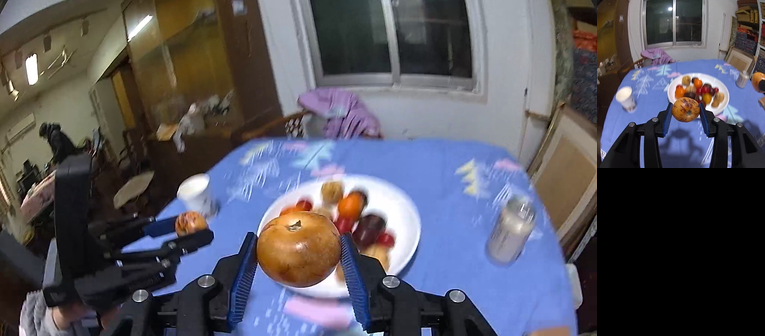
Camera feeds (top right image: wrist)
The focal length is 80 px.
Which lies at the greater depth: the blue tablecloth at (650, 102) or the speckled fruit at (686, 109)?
the blue tablecloth
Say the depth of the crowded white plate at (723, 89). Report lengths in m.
Approximately 0.325 meters.
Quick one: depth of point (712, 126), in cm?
Around 6.8 centimeters.
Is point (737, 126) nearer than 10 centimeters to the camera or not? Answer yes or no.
yes
